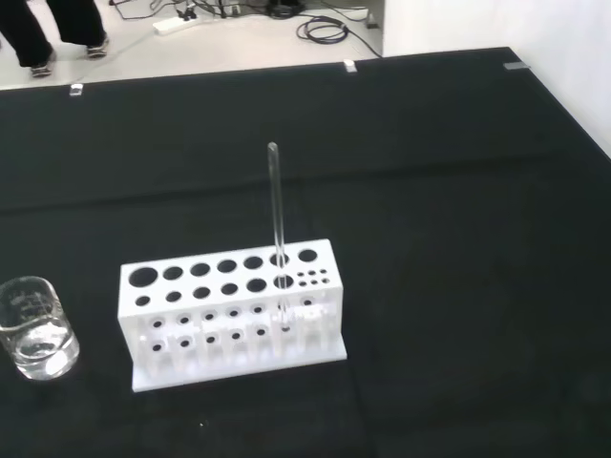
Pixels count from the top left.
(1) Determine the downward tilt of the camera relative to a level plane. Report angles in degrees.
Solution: 44 deg
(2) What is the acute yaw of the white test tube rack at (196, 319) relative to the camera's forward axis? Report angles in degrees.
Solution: 81 deg
